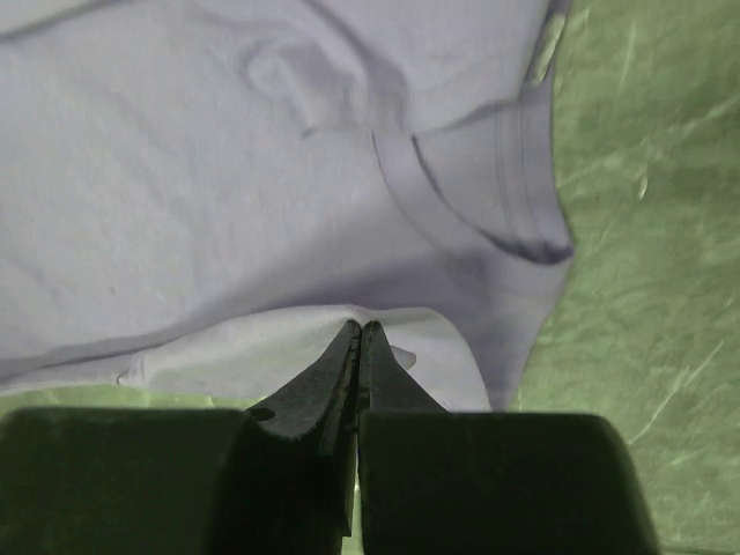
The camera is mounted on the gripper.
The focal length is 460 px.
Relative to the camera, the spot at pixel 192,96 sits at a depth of 24 cm.
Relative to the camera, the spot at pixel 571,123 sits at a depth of 22 cm.
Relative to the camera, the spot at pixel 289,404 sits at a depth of 8 cm.
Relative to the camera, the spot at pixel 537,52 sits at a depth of 21 cm.
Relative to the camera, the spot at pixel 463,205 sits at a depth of 24 cm.
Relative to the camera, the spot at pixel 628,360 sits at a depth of 26 cm.
